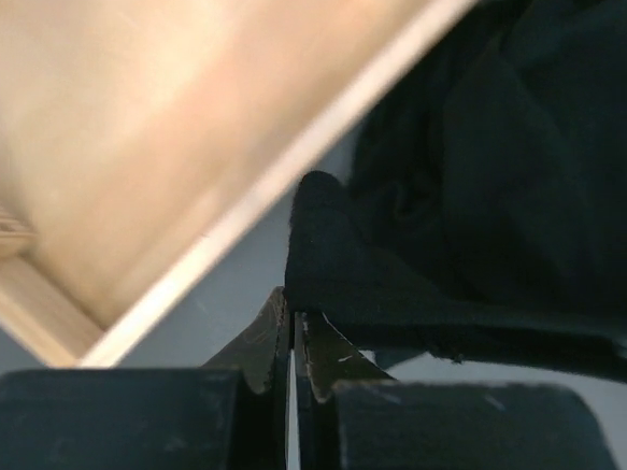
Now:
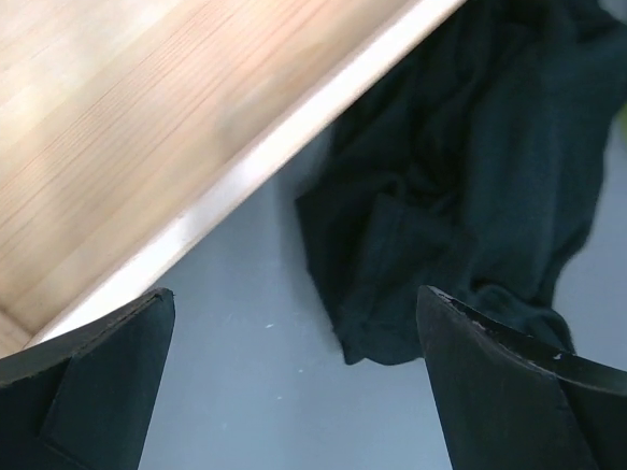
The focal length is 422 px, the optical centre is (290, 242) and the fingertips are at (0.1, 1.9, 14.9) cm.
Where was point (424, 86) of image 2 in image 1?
[429, 94]
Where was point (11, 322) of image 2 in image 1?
[91, 322]
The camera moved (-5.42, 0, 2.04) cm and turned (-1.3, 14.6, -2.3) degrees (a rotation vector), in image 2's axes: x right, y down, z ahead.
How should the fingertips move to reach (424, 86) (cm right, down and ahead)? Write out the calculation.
In image 1: (429, 94)
Lens distortion: small
Without the rotation = (429, 94) rotated by (1.3, -14.6, 2.3) degrees = (323, 94)
Disparity in x = 323 - 424 = -101 px
Pixels from centre = 323 - 290 = 33 px
Depth = (focal length * move right - pixels from centre * move ahead) / disparity = (422 * (-5.42) - 33 * 2.04) / (-101) = (-2287.24 - 67.32) / (-101) = -2354.56 / (-101) = 23.3 cm
Right of the camera = (x - centre x) * depth / focal length = (424 - 290) * 23.3 / 422 = 7.4 cm
Down from the camera = (y - centre y) * depth / focal length = (86 - 242) * 23.3 / 422 = -8.6 cm
From the fingertips = (right, down, depth) - fingertips = (7.4, -8.6, 23.3) - (0.1, 1.9, 14.9) = (7.3, -10.5, 8.4) cm
Would closing now pinch that exact spot? no
